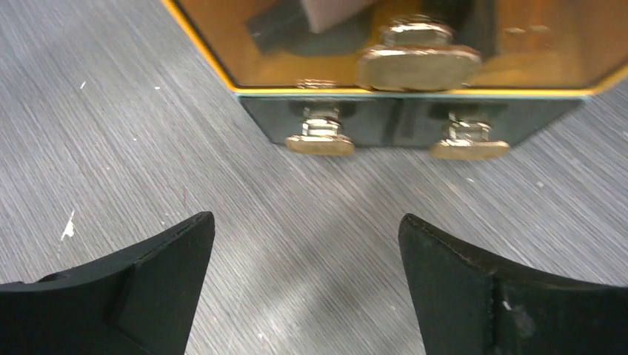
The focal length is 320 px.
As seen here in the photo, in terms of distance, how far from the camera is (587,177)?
0.200 meters

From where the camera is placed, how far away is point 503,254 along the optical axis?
0.644 ft

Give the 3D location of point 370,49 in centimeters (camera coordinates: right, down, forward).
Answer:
(2.0, -4.4, 10.5)

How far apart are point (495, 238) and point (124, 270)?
0.662ft

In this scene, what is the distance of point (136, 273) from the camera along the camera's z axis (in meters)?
0.083

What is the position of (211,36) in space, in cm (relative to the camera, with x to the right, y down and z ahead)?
(-3.7, -5.5, 12.1)

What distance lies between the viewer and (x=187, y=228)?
0.397ft

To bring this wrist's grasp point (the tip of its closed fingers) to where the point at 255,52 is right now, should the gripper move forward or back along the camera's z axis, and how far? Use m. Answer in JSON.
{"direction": "back", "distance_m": 0.021}

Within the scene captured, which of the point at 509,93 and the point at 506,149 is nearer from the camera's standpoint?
the point at 509,93

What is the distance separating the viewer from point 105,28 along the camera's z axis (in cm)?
27.9

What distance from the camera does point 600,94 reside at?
21.0 cm

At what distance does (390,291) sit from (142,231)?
177 millimetres

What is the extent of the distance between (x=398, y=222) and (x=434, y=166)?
0.149ft

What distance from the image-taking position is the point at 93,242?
23.3 cm

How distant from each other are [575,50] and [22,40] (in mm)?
405

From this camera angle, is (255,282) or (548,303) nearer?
(548,303)

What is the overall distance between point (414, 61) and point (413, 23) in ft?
0.043

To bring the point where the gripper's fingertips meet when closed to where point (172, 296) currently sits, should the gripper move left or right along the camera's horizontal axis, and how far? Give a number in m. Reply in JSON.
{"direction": "left", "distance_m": 0.042}

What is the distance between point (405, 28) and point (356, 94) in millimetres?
47

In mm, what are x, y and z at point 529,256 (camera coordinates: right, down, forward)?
(134, 46, 194)

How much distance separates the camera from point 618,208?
19.3 cm

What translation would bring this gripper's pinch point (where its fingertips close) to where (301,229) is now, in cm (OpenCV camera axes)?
(-0.3, 1.4, 6.7)

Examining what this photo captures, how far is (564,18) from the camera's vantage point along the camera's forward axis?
10.4 cm

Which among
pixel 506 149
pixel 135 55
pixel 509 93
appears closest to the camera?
pixel 509 93

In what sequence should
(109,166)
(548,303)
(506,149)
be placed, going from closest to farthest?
1. (548,303)
2. (506,149)
3. (109,166)

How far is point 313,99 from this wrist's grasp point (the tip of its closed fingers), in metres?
0.059

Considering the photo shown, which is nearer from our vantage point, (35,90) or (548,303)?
(548,303)
